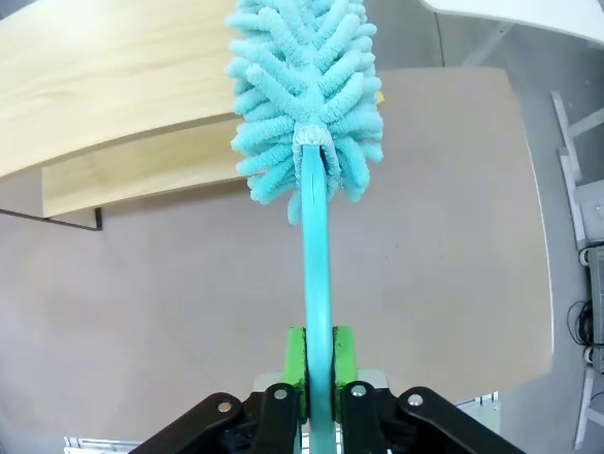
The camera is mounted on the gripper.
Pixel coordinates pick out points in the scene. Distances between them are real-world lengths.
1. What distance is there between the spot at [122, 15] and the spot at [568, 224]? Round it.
1.82 m
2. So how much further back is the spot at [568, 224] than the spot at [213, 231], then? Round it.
0.83 m
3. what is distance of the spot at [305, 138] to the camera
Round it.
0.12 m
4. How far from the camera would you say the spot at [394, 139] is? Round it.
0.60 m
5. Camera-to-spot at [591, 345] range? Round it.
1.31 m
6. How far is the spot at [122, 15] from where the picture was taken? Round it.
0.26 m
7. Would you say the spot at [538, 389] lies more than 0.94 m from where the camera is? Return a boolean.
True
